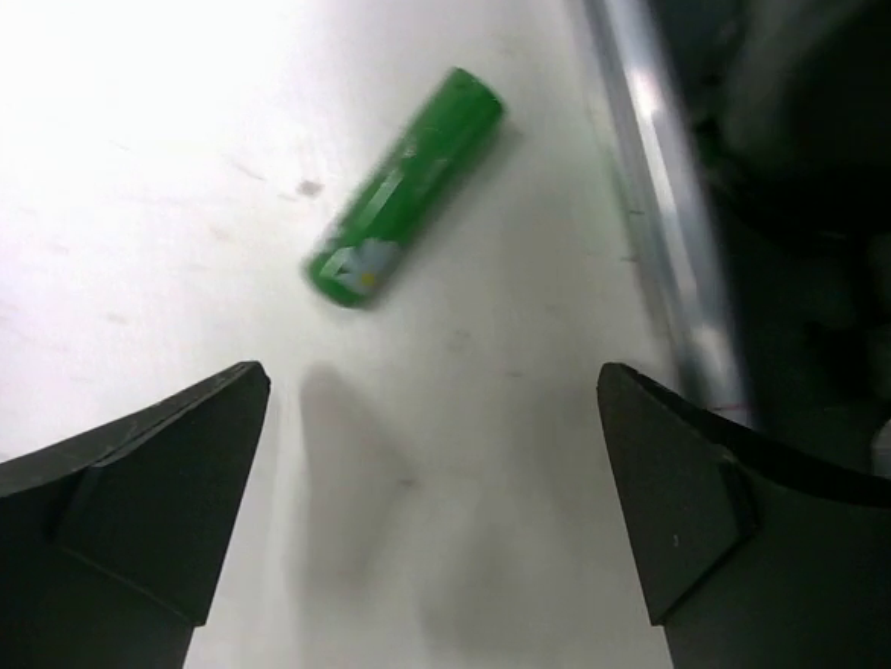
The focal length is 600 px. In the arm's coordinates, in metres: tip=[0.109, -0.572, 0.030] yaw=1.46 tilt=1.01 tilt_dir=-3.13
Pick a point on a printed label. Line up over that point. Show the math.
Printed label: pixel (370, 260)
Where the gripper would land: (451, 377)
Gap right in the picture ≈ -0.017 m
Gap up in the picture ≈ 0.030 m
Picture right, in the arm's axes = (cos(yaw), sin(yaw)) = (cos(1.46), sin(1.46)) = (0.111, 0.994)
Picture up, in the arm's axes = (-sin(yaw), cos(yaw)) = (-0.994, 0.111)
Move = gap right × picture right + gap up × picture up = -0.017 × (0.111, 0.994) + 0.030 × (-0.994, 0.111) = (-0.032, -0.014) m
Goal = tip + move = (0.109, -0.572) + (-0.032, -0.014) = (0.077, -0.586) m
Length of the move = √((-0.032)² + (-0.014)²) = 0.035 m
Lined up before moving (within 0.02 m)? 0.035 ≥ 0.02, so no
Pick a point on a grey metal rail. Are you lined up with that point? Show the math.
Grey metal rail: pixel (657, 198)
Where the gripper would land: (451, 377)
Gap right in the picture ≈ 0.055 m
Gap up in the picture ≈ 0.045 m
Picture right, in the arm's axes = (cos(yaw), sin(yaw)) = (cos(1.46), sin(1.46)) = (0.111, 0.994)
Picture up, in the arm's axes = (-sin(yaw), cos(yaw)) = (-0.994, 0.111)
Move = gap right × picture right + gap up × picture up = 0.055 × (0.111, 0.994) + 0.045 × (-0.994, 0.111) = (-0.039, 0.060) m
Goal = tip + move = (0.109, -0.572) + (-0.039, 0.060) = (0.070, -0.512) m
Length of the move = √((-0.039)² + 0.060²) = 0.072 m
Lined up (within 0.02 m)? 0.072 ≥ 0.02, so no
